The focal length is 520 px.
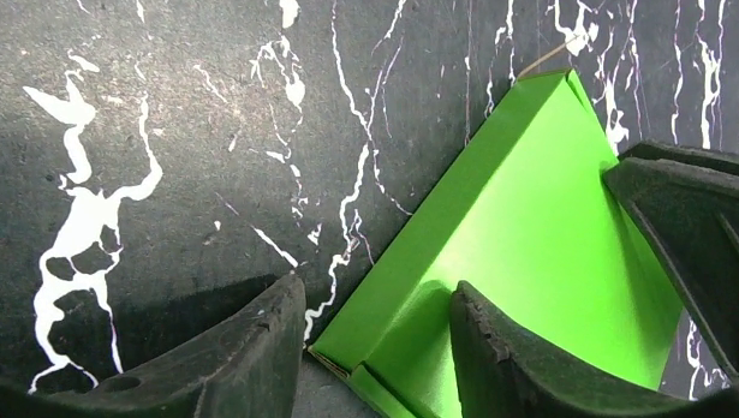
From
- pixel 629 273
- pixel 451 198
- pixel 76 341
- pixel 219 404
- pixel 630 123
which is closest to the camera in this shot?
pixel 219 404

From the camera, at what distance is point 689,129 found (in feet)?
0.929

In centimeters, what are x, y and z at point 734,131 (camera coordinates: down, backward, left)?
(-4.9, -31.8, -22.9)

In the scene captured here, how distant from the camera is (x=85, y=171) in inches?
4.74

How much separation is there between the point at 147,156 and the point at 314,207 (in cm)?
4.8

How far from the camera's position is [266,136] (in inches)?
5.69

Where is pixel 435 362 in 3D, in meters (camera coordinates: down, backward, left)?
(0.044, -0.148, -0.019)

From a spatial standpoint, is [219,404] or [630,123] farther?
[630,123]

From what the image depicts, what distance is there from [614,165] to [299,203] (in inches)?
4.86

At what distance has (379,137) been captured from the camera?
16.6 cm

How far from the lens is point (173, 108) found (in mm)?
130

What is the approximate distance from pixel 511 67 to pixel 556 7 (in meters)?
0.038

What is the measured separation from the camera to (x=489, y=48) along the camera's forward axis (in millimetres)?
190

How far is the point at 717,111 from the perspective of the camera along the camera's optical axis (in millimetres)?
302

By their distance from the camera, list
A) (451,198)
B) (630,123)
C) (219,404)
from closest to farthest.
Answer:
(219,404), (451,198), (630,123)

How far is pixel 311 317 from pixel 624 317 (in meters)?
0.127

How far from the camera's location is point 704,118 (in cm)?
29.3

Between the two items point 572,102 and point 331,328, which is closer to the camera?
point 331,328

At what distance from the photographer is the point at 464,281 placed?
0.471 ft

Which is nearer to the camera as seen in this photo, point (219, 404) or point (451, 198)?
point (219, 404)

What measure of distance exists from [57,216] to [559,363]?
0.359 ft

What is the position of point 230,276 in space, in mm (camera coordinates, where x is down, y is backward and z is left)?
(18, -142, 38)

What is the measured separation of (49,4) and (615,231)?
19.2 cm
